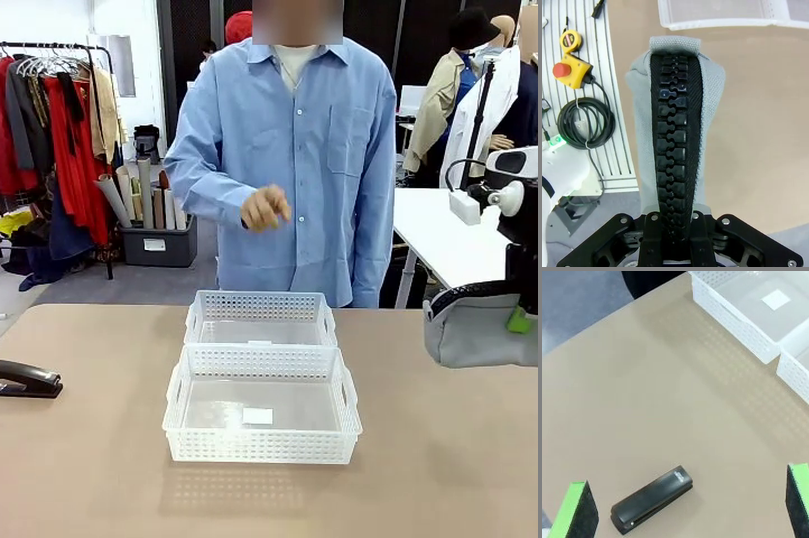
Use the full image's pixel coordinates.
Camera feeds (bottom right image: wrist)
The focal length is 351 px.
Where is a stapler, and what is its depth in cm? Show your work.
Location: (652, 499)
Opposite edges: (613, 523), (687, 474)
Span in the image = √((687 − 613)² + (523 − 474)²) = 89 px
Physical span ≈ 11.5 cm
Depth = focal length × physical span / span in the image = 351 × 11.5 / 89 = 45.4 cm
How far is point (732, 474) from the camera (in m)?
0.491
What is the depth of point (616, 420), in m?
0.537
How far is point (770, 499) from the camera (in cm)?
47.1
